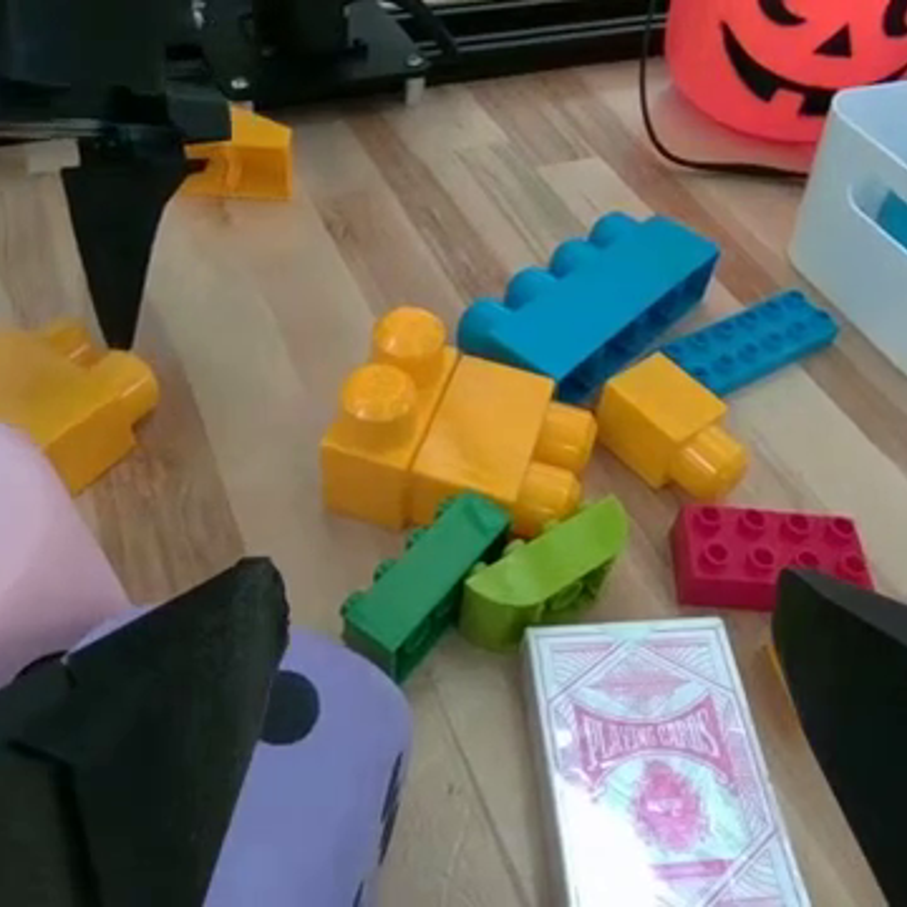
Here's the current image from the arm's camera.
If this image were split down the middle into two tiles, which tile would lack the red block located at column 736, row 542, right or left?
left

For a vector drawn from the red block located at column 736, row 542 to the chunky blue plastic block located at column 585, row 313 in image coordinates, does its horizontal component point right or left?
left

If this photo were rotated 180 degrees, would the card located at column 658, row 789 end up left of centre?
yes

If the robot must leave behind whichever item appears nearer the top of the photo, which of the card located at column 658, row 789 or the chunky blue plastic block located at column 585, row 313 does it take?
the card

